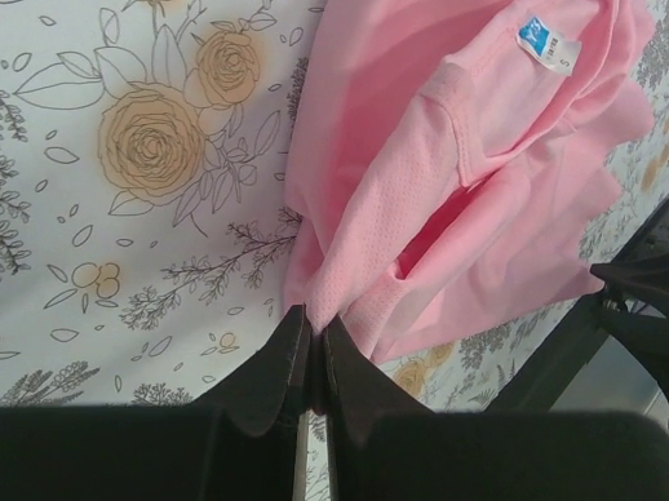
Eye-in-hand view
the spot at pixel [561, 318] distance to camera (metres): 0.505
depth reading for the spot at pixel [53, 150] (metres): 0.155
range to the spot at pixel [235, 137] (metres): 0.198
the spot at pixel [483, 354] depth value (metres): 0.410
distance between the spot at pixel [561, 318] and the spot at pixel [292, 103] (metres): 0.401
